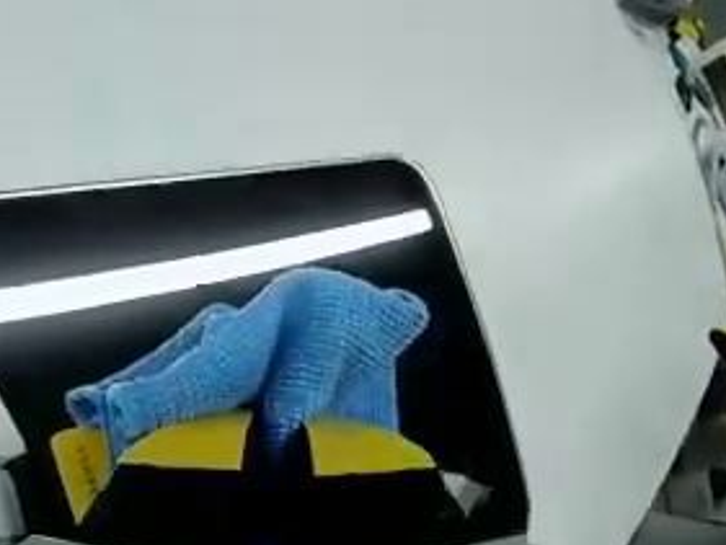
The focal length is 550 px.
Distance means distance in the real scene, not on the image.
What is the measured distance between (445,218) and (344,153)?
51 millimetres

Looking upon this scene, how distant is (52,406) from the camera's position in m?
0.105

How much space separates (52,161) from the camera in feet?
0.394

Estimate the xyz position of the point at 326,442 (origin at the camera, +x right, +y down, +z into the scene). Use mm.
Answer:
(-6, 34, 106)

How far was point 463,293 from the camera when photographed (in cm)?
21.0

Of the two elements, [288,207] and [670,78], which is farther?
[670,78]

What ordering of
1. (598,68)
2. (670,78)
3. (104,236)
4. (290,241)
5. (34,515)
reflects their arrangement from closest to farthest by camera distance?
(34,515), (104,236), (290,241), (598,68), (670,78)

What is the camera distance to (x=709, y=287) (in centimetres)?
51.0

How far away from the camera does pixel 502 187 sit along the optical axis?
0.847ft

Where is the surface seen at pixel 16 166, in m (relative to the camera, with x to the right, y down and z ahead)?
(-0.084, -0.024, 0.113)

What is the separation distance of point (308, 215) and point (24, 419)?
10.2cm

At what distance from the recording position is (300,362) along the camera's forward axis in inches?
4.84

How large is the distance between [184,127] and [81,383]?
0.080 meters

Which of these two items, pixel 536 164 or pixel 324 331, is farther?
pixel 536 164

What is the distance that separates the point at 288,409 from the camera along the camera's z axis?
11.6 cm

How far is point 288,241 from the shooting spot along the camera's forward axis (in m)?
0.161

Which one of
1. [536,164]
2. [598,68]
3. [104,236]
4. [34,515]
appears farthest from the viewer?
[598,68]

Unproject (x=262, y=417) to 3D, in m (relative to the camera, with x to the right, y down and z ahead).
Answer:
(-0.021, 0.032, 0.116)

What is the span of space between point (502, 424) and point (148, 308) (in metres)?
0.145

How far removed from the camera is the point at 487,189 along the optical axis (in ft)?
0.815

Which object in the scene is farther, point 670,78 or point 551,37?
point 670,78

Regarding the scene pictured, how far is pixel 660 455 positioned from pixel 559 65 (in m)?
0.285

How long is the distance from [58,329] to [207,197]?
0.057 meters
